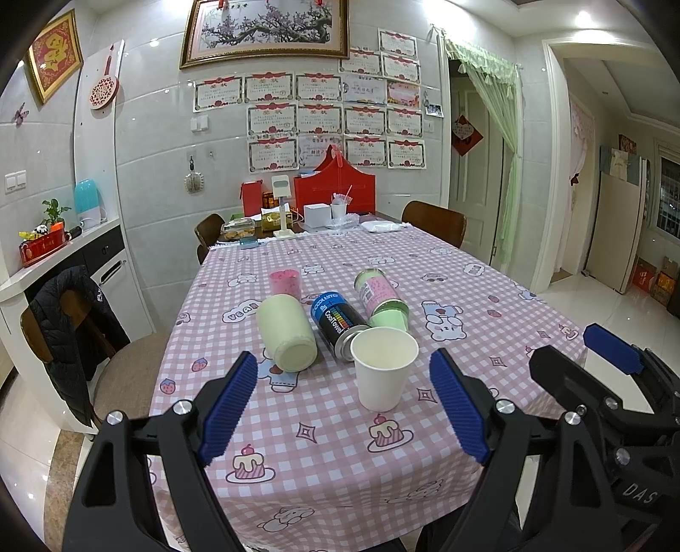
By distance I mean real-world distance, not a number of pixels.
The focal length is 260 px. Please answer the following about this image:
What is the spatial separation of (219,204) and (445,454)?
145.6 cm

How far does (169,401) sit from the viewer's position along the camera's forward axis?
27.7 centimetres

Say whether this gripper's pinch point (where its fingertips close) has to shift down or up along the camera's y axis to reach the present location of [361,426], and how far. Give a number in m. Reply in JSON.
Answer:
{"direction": "down", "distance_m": 0.130}

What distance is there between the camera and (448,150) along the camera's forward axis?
1.555 m

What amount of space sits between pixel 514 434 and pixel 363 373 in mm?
213

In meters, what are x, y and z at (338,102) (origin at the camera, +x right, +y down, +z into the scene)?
(-0.025, -1.038, 1.230)

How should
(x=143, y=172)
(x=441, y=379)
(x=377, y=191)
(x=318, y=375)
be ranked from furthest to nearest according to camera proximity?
(x=377, y=191) → (x=143, y=172) → (x=318, y=375) → (x=441, y=379)

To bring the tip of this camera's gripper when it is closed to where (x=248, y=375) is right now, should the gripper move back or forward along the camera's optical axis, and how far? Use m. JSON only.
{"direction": "back", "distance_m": 0.026}

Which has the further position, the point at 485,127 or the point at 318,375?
the point at 485,127

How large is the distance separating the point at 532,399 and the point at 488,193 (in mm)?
2399

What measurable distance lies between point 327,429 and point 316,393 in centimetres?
6.0

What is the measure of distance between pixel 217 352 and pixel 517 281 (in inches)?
103.33

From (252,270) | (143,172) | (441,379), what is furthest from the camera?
(143,172)

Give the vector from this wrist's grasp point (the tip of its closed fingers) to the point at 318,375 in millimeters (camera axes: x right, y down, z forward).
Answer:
(-33, 92, 220)

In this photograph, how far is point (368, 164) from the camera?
144.9cm

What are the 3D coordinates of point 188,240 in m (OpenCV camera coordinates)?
(-0.879, -0.247, 1.297)

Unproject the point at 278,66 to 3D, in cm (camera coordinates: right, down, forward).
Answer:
(-35.1, -120.2, 103.4)

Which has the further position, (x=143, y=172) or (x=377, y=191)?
(x=377, y=191)

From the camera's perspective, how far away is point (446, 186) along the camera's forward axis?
1.671 m

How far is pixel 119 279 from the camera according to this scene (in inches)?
41.39

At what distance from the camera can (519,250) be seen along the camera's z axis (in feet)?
6.807

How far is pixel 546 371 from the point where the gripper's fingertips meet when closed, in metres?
0.102

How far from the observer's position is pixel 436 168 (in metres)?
1.589

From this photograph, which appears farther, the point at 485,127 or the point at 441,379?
the point at 485,127

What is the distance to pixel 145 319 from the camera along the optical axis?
131.2 cm

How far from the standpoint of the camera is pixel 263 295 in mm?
558

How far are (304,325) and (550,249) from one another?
2458mm
